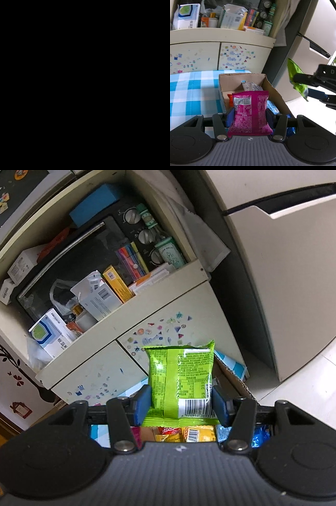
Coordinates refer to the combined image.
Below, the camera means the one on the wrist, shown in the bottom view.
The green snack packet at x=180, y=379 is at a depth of 13.7 cm.
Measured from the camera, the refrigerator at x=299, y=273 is 36.2 cm away.
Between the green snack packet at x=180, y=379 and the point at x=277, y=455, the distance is 9.6 cm.
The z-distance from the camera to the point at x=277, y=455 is 4.4 cm.
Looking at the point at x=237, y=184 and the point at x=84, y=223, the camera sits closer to the point at x=237, y=184.
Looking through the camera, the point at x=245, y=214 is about 28.4 cm away.
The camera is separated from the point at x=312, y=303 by 41.1 cm.
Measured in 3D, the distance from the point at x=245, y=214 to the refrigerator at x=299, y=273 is 20.3 cm.
